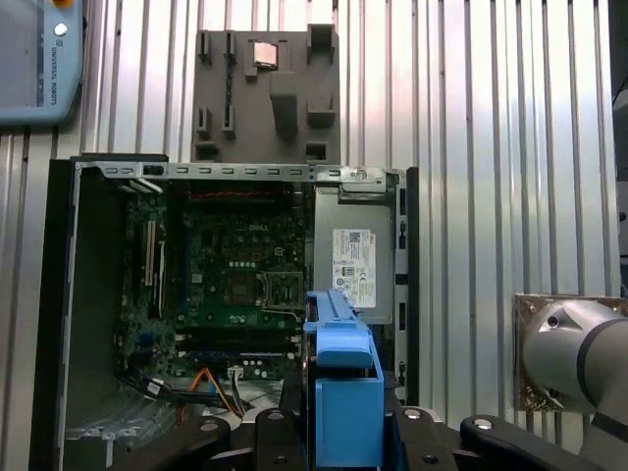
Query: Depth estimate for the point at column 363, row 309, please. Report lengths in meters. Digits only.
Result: 0.38
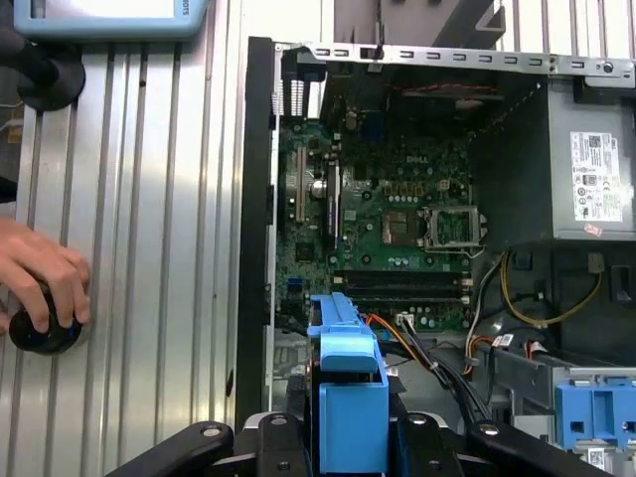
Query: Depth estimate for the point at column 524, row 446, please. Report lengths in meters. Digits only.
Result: 0.10
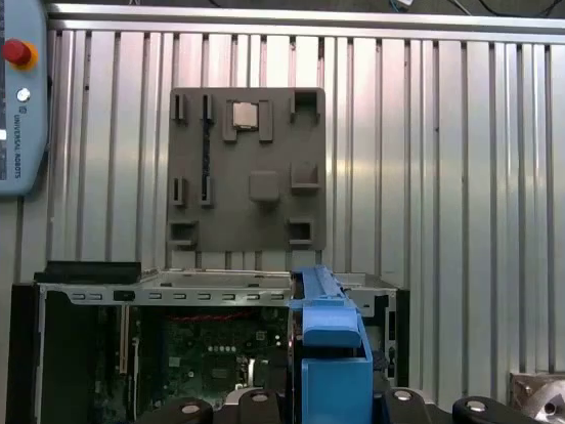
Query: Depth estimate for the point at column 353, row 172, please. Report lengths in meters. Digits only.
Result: 0.55
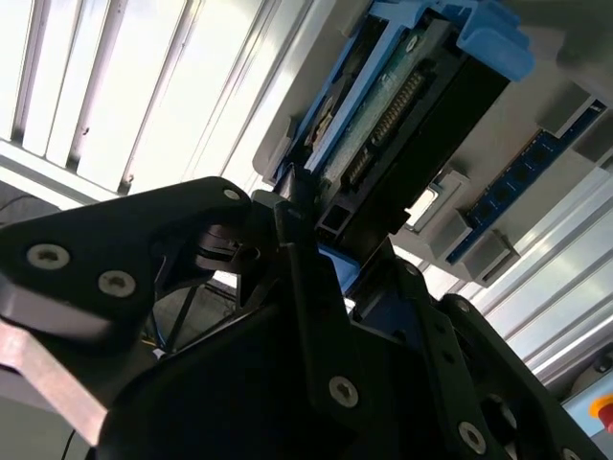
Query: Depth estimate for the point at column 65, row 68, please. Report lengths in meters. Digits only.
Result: 0.25
